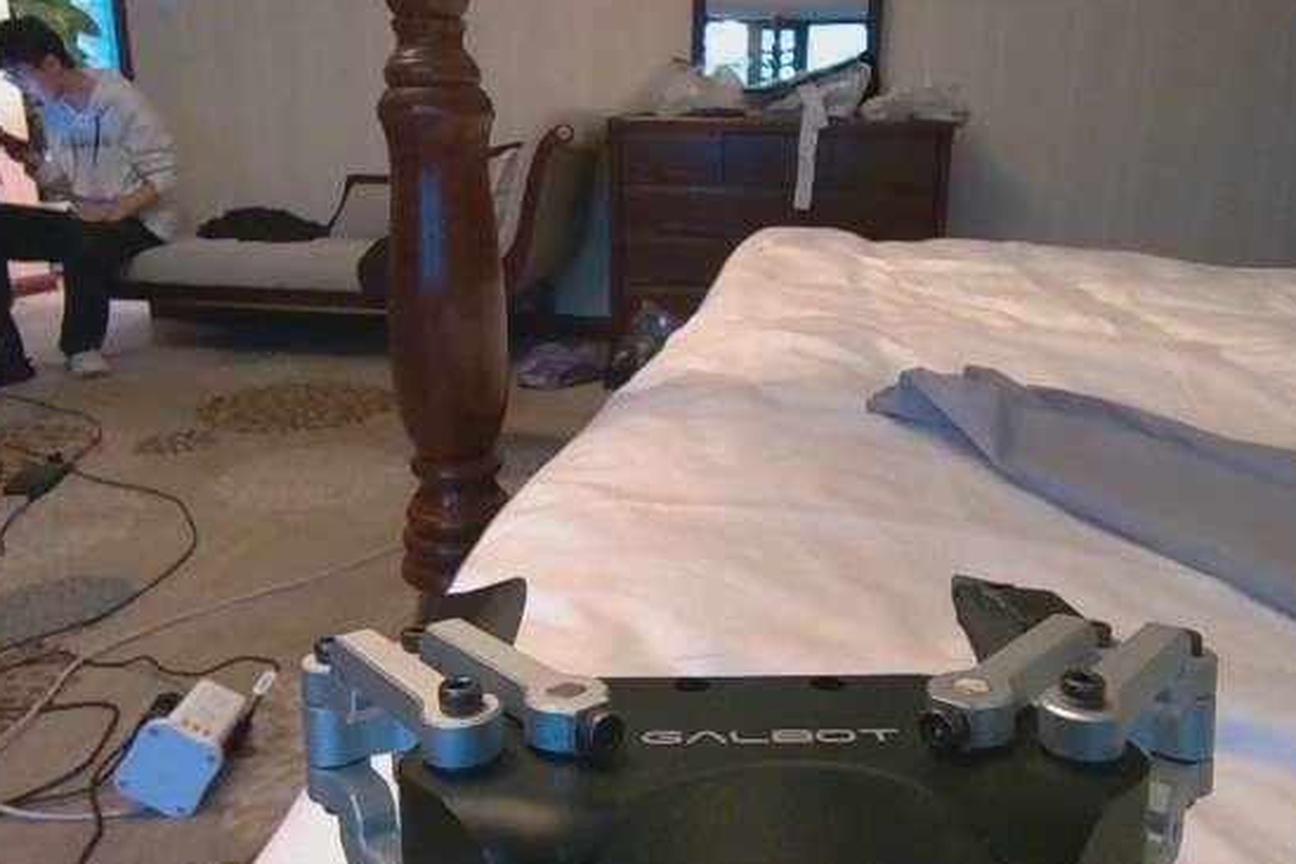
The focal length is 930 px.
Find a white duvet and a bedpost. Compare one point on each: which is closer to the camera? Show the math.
White duvet: at (737, 522), depth ≈ 41.1 cm
Bedpost: at (447, 322), depth ≈ 74.7 cm
Depths: 41.1 < 74.7
Closer to the camera: white duvet
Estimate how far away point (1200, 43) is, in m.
3.347
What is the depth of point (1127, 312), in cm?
106.0
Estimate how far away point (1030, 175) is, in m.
3.522
